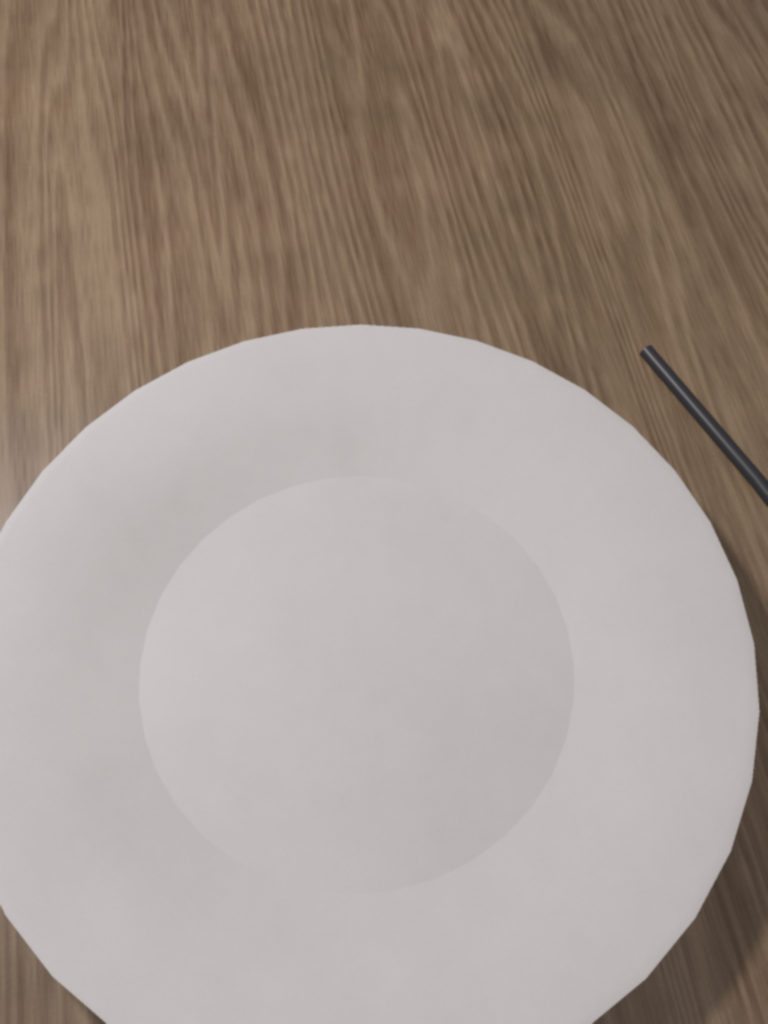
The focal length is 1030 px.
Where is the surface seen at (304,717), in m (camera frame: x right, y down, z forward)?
(-0.025, 0.064, 0.321)

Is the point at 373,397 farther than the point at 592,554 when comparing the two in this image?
Yes

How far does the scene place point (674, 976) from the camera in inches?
11.41

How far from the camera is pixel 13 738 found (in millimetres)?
305

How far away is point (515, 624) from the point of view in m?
0.335

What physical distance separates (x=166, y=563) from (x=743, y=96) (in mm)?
325

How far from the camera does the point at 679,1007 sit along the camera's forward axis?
0.286 metres

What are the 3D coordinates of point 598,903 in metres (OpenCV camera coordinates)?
(0.059, 0.108, 0.284)

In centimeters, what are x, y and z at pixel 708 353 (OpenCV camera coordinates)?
(12.3, -6.0, 39.0)

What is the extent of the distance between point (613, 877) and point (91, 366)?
0.842 ft

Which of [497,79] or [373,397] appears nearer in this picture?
[373,397]

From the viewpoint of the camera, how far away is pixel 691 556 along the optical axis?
32.8 centimetres

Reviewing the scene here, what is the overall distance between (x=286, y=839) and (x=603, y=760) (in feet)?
0.321

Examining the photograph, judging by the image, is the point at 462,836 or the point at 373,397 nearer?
the point at 462,836

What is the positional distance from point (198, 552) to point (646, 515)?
15.0cm

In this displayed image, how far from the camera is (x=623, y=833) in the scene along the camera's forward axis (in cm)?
29.5

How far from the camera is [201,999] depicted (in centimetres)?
27.2

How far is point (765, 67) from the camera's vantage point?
46.2cm

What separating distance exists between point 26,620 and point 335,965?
140 mm

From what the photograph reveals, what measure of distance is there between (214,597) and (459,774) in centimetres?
9.8

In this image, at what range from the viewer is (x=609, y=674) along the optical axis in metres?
0.323

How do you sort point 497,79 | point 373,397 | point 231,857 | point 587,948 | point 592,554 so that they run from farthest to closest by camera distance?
point 497,79
point 373,397
point 592,554
point 231,857
point 587,948

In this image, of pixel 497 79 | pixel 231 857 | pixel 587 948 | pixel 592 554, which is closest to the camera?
pixel 587 948
